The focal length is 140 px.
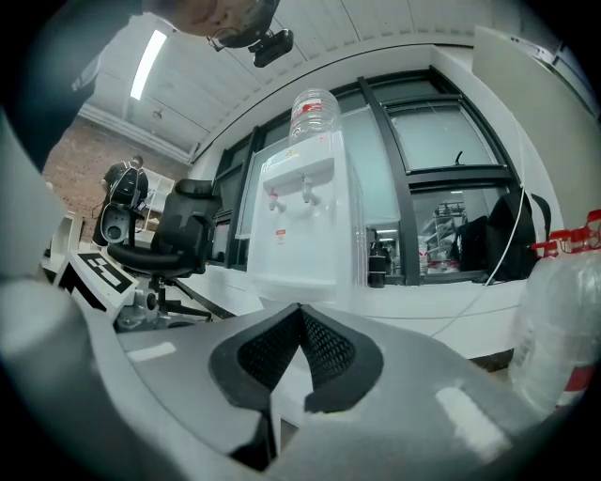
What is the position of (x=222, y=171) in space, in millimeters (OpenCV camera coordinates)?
(-1395, -1157, 2212)

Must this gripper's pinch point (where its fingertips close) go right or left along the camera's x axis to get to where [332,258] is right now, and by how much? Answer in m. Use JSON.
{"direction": "right", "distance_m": 0.074}

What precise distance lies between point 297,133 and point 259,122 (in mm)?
1980

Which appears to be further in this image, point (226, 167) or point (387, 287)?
point (226, 167)

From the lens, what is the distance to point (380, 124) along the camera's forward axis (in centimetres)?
87.4

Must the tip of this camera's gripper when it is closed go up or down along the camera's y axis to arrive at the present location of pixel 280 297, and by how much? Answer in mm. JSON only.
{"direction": "down", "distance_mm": 84}

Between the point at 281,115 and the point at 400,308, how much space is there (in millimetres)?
2439

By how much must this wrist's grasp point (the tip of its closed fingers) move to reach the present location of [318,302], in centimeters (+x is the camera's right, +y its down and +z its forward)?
(4.2, 7.3, 15.2)

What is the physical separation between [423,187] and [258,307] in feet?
4.197

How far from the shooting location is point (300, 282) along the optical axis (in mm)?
281

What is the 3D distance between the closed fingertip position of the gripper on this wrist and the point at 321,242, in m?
0.219

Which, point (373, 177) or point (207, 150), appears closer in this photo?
point (373, 177)

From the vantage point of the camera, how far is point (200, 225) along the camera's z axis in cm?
95.2

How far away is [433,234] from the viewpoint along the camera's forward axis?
688mm

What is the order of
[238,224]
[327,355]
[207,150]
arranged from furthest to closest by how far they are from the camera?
[207,150], [238,224], [327,355]

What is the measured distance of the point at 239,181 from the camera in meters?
1.660

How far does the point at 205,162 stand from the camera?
2.027 metres

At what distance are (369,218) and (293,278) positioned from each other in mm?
790

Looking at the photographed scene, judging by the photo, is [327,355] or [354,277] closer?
[327,355]

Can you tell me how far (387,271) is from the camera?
2.533 ft

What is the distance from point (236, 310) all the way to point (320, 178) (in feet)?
3.234

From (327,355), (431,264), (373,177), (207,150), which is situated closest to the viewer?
(327,355)

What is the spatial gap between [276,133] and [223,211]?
4.334ft

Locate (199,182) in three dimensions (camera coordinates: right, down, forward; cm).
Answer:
(-88.0, -46.9, 104.4)

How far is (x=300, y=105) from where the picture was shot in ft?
1.577

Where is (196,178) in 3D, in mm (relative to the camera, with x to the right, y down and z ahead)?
(-1777, -986, 2020)

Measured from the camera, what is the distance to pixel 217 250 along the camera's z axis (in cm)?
185.0
